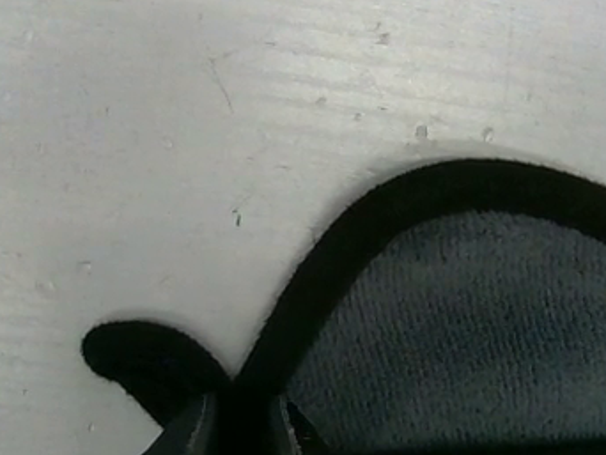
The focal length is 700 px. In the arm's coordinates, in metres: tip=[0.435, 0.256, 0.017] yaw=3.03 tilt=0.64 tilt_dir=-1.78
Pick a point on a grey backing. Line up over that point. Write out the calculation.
Grey backing: pixel (493, 326)
Where the gripper would land: (239, 409)
Offset right in the image ≈ 0.055 m
Offset up in the image ≈ 0.017 m
Image right, in the arm's axes = (cos(yaw), sin(yaw)) = (cos(3.03), sin(3.03)) = (-0.994, 0.111)
Image up, in the arm's axes = (-sin(yaw), cos(yaw)) = (-0.111, -0.994)
Move = offset right × image right + offset up × image up = 0.055 × (-0.994, 0.111) + 0.017 × (-0.111, -0.994) = (-0.057, -0.011) m
Goal = tip + move = (0.435, 0.256) + (-0.057, -0.011) = (0.378, 0.245) m
Length of the move = √((-0.057)² + (-0.011)²) = 0.058 m
Lined up to begin with (within 0.02 m)? 0.058 ≥ 0.02, so no
